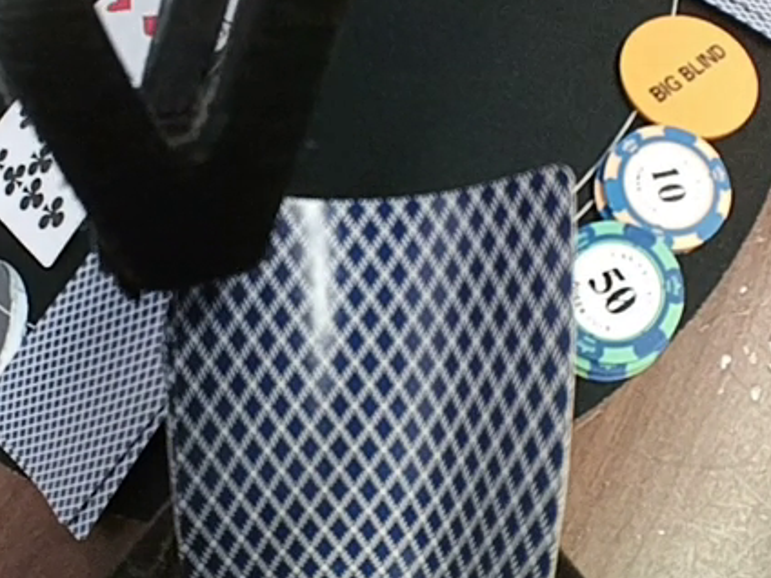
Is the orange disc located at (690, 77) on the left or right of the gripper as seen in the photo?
right
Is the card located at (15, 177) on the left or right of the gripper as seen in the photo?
left
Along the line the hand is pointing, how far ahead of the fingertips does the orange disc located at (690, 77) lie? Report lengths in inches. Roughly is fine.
4 inches
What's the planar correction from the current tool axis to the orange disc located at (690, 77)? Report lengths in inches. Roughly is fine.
right: 4 inches, up: 2 inches
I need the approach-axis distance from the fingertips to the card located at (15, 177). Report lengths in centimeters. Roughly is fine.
16 centimeters
